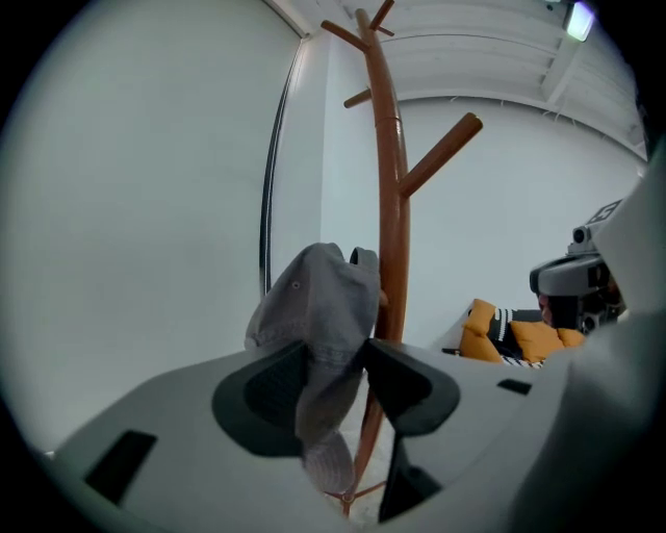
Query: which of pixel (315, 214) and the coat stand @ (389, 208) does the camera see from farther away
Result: Pixel (315, 214)
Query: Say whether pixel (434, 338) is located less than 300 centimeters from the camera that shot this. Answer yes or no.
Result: Yes
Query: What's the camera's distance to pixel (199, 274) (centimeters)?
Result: 37 centimeters
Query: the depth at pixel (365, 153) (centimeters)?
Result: 78 centimeters
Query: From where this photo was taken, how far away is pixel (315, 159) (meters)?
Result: 0.45 meters
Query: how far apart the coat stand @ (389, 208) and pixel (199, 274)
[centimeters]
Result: 51 centimeters
